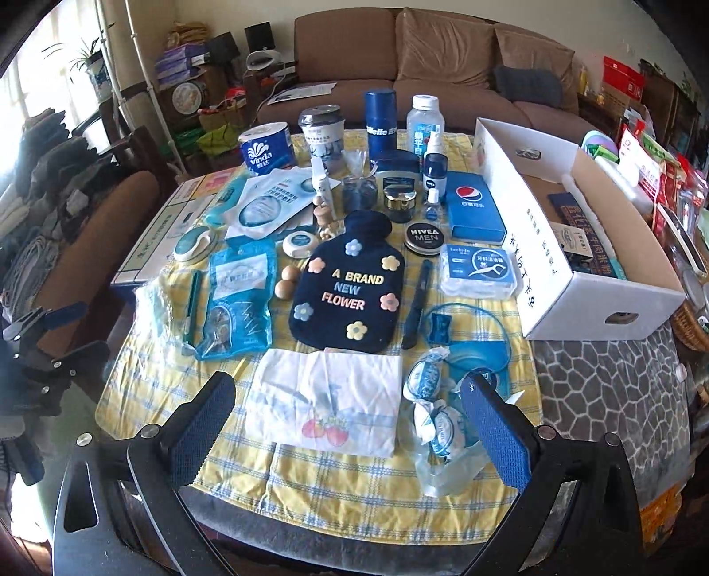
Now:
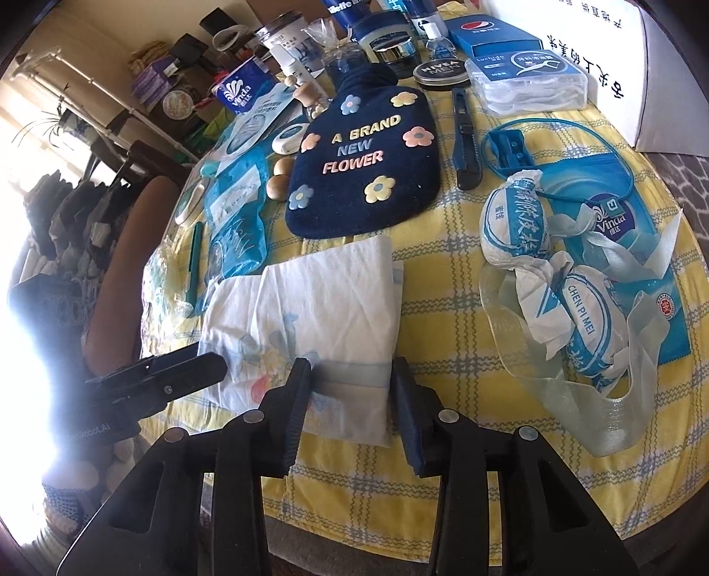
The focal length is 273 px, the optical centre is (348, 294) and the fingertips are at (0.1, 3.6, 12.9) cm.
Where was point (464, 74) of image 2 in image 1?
[437, 248]
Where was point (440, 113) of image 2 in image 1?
[409, 279]
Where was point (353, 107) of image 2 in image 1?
[354, 251]
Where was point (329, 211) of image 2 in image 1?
[321, 331]
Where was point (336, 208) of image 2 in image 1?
[326, 331]
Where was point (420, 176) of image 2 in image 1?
[382, 332]
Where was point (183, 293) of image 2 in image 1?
[180, 332]
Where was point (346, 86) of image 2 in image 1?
[355, 228]
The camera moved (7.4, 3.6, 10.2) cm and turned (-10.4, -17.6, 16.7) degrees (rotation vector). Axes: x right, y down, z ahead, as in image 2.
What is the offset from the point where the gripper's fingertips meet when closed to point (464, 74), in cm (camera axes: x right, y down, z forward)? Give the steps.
Same point in image 1: (437, 248)
Lens distortion: too large to triangulate
Depth ≈ 16.1 cm
Right of the camera ≈ 10.0 cm
Down from the camera ≈ -19.0 cm
Offset = (right, down, depth) - fingertips = (10.0, -19.0, 16.1) - (0.1, 3.6, 12.9) = (9.9, -22.6, 3.2) cm
Is that point where the fingertips would close? no
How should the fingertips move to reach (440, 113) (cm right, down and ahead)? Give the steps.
Same point in image 1: (409, 279)
Lens distortion: too large to triangulate
Depth ≈ 16.8 cm
Right of the camera ≈ 7.2 cm
Down from the camera ≈ -14.0 cm
Offset = (right, down, depth) - fingertips = (7.2, -14.0, 16.8) - (0.1, 3.6, 12.9) = (7.1, -17.6, 3.9) cm
Is that point where the fingertips would close? no
